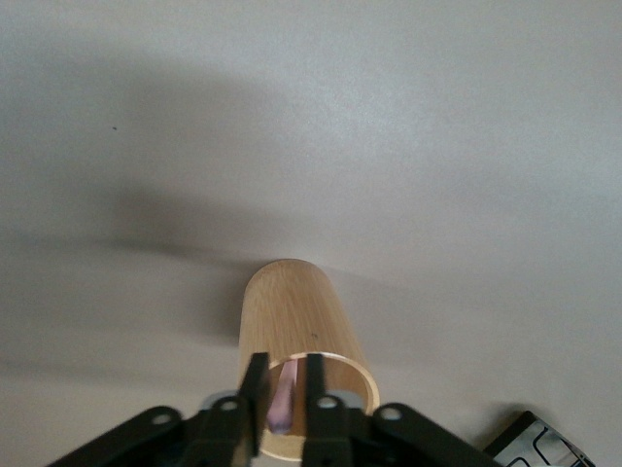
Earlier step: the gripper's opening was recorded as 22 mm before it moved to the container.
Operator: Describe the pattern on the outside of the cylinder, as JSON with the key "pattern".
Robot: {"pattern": "wood grain"}
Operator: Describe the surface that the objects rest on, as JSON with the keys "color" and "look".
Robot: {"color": "light grey", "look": "plain and smooth"}
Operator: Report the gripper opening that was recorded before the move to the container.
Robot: The recorded gripper opening was 22 mm.
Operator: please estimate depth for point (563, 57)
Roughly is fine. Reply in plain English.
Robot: The scene depth at point (563, 57) is 28 cm.
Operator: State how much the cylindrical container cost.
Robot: Can't tell from the photo.
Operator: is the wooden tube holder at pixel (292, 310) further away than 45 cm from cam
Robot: No
